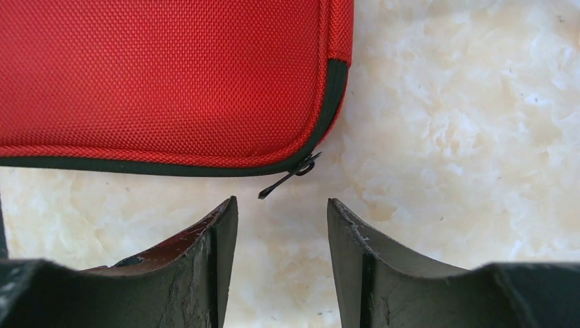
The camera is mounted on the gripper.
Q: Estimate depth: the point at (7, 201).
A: 21.6 centimetres
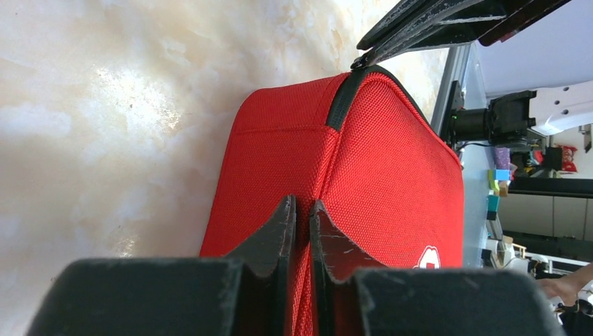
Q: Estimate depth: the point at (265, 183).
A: 16.4 centimetres
